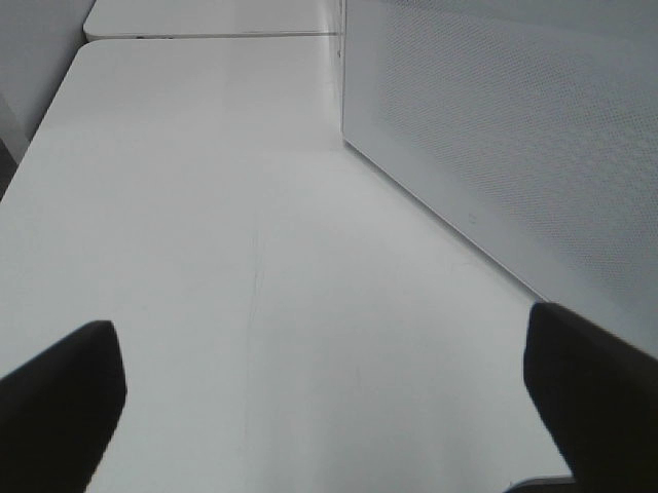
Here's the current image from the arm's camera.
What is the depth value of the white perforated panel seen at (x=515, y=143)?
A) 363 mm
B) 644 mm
A) 363 mm
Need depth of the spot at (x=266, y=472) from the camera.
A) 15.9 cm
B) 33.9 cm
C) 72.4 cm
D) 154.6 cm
B) 33.9 cm
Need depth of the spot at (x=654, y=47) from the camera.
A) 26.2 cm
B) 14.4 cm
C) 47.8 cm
A) 26.2 cm
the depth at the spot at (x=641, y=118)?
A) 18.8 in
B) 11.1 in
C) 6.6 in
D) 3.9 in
B) 11.1 in
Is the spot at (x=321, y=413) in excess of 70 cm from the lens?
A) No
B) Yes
A) No
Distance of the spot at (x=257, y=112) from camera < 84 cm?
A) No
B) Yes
B) Yes
